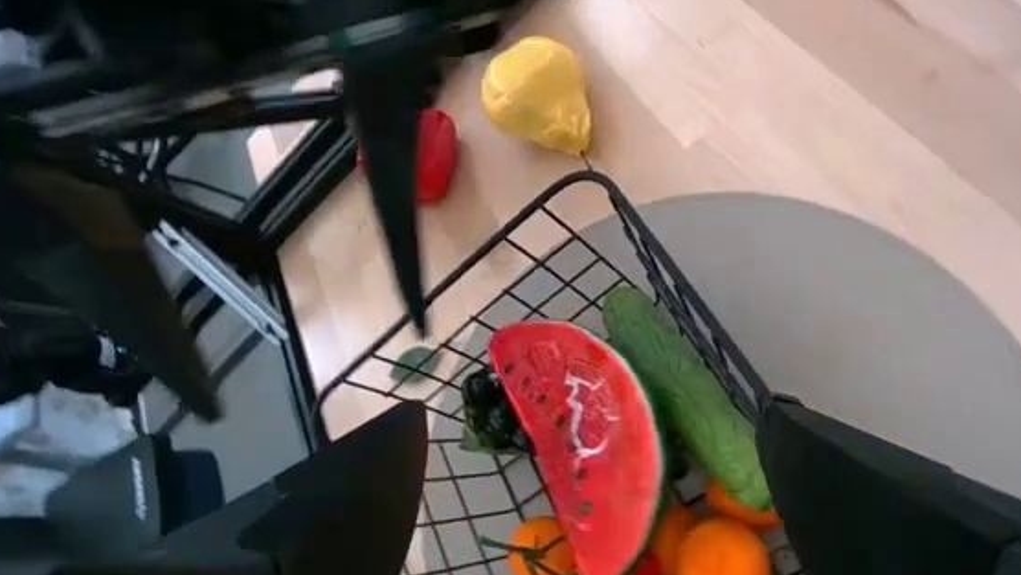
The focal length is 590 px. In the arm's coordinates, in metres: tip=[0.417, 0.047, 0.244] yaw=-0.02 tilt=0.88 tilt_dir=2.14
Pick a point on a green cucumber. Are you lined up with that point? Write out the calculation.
Green cucumber: at (685, 395)
Where the gripper would land if lowered vertically: (843, 487)
Offset right in the picture ≈ -0.058 m
Offset up in the picture ≈ 0.044 m
Picture right, in the arm's axes = (cos(yaw), sin(yaw)) = (cos(-0.02), sin(-0.02)) = (1.000, -0.020)
Picture up, in the arm's axes = (-sin(yaw), cos(yaw)) = (0.020, 1.000)
Move = offset right · picture right + offset up · picture up = -0.058 · (1.000, -0.020) + 0.044 · (0.020, 1.000) = (-0.057, 0.045) m
Target = tip + move = (0.417, 0.047) + (-0.057, 0.045) = (0.360, 0.092) m
Length of the move = √((-0.057)² + 0.045²) = 0.073 m
Lined up (within 0.02 m)? 0.073 ≥ 0.02, so no
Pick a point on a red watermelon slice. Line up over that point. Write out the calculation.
Red watermelon slice: at (583, 447)
Where the gripper would land if lowered vertically: (843, 487)
Offset right in the picture ≈ -0.105 m
Offset up in the picture ≈ 0.019 m
Picture right, in the arm's axes = (cos(yaw), sin(yaw)) = (cos(-0.02), sin(-0.02)) = (1.000, -0.020)
Picture up, in the arm's axes = (-sin(yaw), cos(yaw)) = (0.020, 1.000)
Move = offset right · picture right + offset up · picture up = -0.105 · (1.000, -0.020) + 0.019 · (0.020, 1.000) = (-0.105, 0.021) m
Target = tip + move = (0.417, 0.047) + (-0.105, 0.021) = (0.312, 0.068) m
Length of the move = √((-0.105)² + 0.021²) = 0.107 m
Already lined up (within 0.02 m)? 0.107 ≥ 0.02, so no
